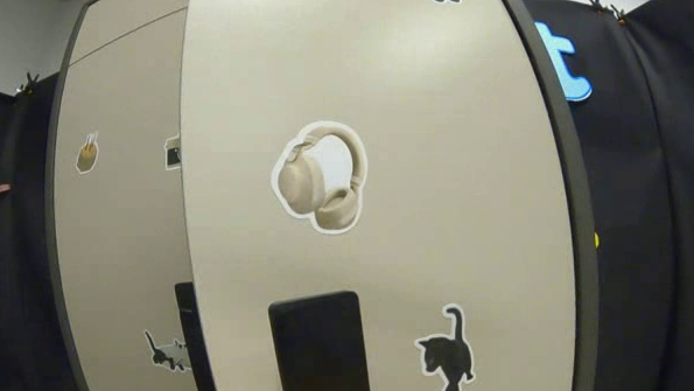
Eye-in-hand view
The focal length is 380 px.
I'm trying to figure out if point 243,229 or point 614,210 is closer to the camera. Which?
point 243,229
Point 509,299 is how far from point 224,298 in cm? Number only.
11.5
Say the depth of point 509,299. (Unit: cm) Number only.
14.4
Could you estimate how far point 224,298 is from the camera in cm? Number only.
11.6
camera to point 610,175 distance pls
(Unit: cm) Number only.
60.6
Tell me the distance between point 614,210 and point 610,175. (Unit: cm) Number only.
7.8
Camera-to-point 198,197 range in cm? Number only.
12.2
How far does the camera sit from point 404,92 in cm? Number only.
15.1
